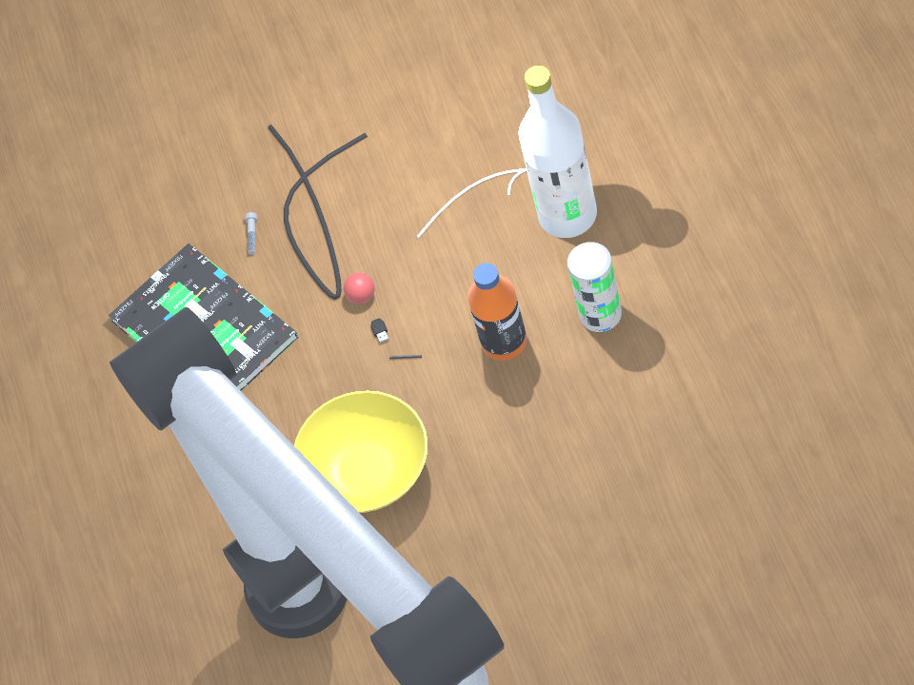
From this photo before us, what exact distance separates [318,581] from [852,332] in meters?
0.721

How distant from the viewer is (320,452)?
3.422 m

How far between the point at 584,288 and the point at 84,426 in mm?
661

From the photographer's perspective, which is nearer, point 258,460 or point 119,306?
point 258,460

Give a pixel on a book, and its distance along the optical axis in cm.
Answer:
[215, 305], 355.4 cm

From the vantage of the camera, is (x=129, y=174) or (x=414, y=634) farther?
(x=129, y=174)

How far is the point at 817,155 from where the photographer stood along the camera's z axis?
354.7cm

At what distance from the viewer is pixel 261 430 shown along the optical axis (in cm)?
293.3

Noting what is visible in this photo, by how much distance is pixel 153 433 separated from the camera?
349.1 cm

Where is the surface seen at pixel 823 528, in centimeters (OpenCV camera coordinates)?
(43.1, 21.9, 328.3)

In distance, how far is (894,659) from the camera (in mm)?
3187

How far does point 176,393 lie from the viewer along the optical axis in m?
2.966

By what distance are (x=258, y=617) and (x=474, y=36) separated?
2.912 ft

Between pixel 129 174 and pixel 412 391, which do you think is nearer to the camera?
pixel 412 391

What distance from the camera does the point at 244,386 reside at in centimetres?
350.4

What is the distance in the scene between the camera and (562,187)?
344.5 cm

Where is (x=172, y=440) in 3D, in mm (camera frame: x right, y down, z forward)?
(-355, 123, 3481)

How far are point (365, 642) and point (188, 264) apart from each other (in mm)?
592
